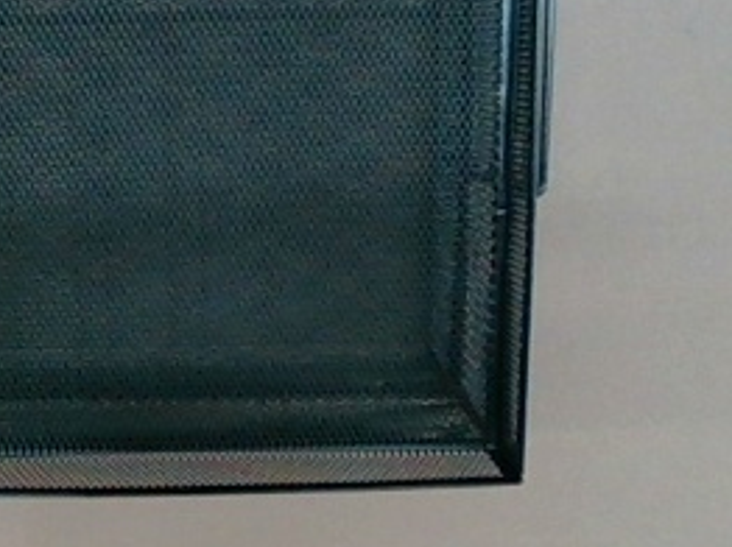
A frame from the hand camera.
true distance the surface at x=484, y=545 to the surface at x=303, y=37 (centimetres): 28.7
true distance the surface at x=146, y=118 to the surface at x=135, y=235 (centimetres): 5.9
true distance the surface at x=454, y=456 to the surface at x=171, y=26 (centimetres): 24.0
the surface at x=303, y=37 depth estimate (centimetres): 52.4
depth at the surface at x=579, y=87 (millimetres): 559
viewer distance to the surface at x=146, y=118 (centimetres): 51.8
